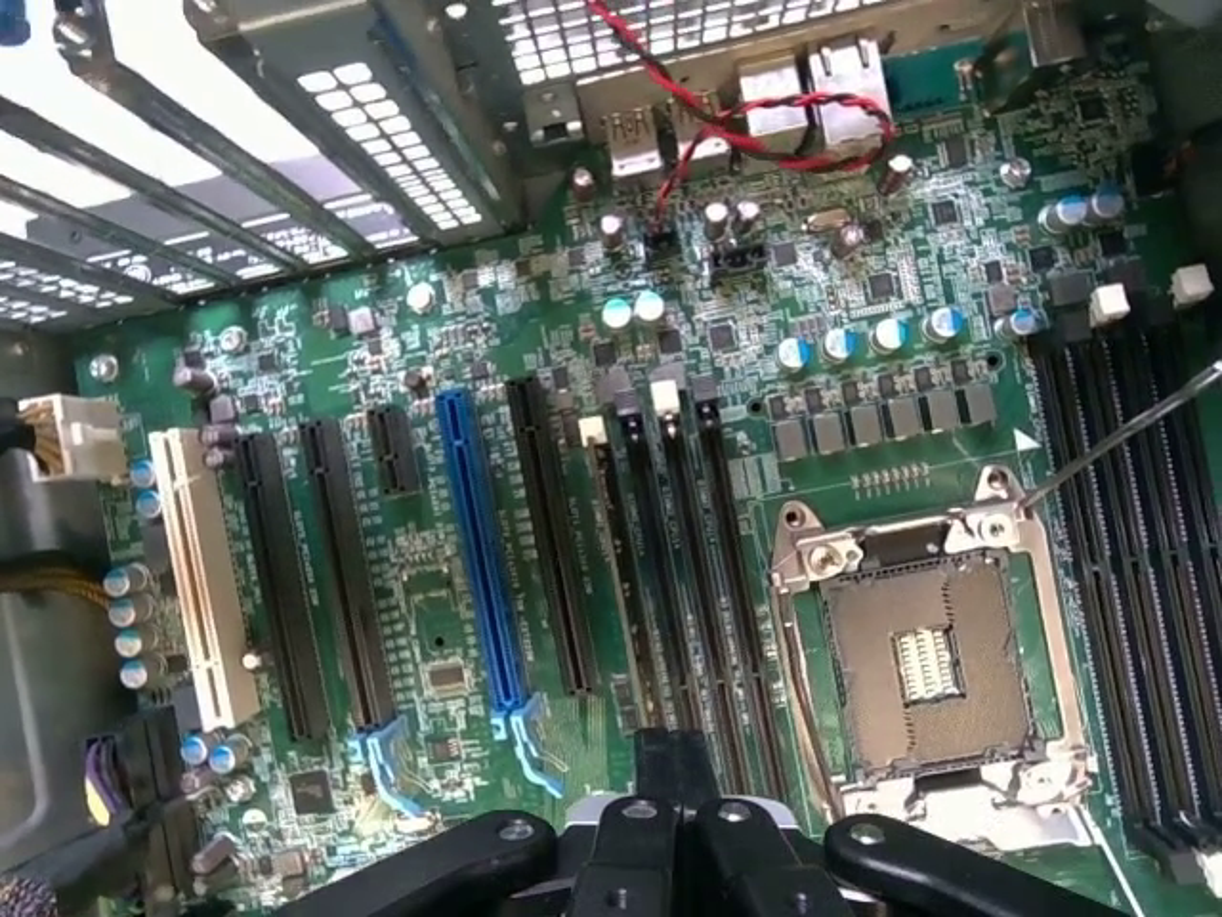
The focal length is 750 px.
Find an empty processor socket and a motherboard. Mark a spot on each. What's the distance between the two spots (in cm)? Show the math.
Empty processor socket: pixel (934, 658), depth ≈ 20.9 cm
Motherboard: pixel (879, 251), depth ≈ 21.1 cm
Gap across the image ≈ 11.5 cm
Depth gap = 21.1 - 20.9 = 0.2 cm
Distance = √(gap across the image² + depth gap²) = √(11.5² + 0.2²) = 11.5 cm
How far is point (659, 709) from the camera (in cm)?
21.3
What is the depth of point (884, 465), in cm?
21.1
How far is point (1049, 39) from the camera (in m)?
0.183
